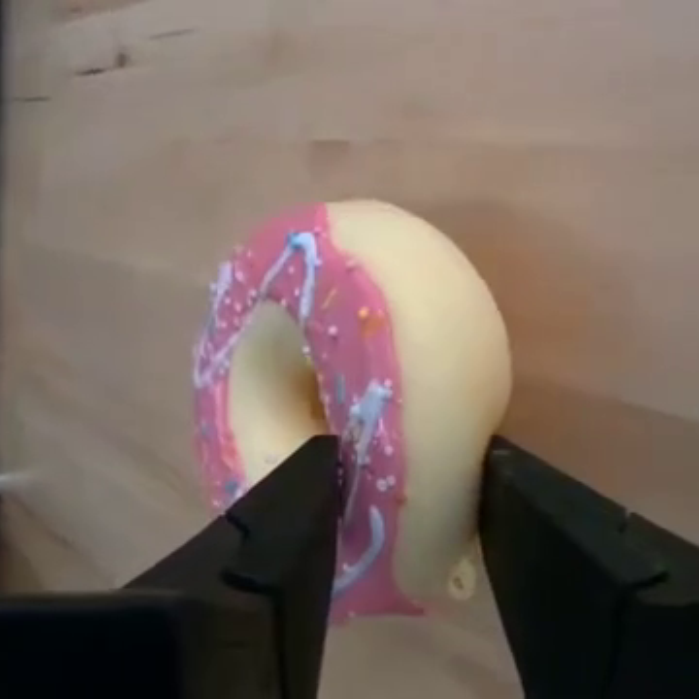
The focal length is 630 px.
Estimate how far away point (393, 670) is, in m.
0.154
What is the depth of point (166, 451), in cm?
21.6
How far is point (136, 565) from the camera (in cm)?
23.3
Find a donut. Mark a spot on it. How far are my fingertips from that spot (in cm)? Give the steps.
Where the fingertips would meet: pixel (409, 459), depth ≈ 10.9 cm
Donut: pixel (352, 348), depth ≈ 9.8 cm
Ahead = object depth - fingertip depth = 9.8 - 10.9 = -1.1 cm
Right of the fingertips ≈ -1.0 cm
Down from the fingertips ≈ -1.9 cm
Straight-line distance = √(ahead² + right² + down²) = √((-1.1)² + (-1.0)² + (-1.9)²) = 2.4 cm
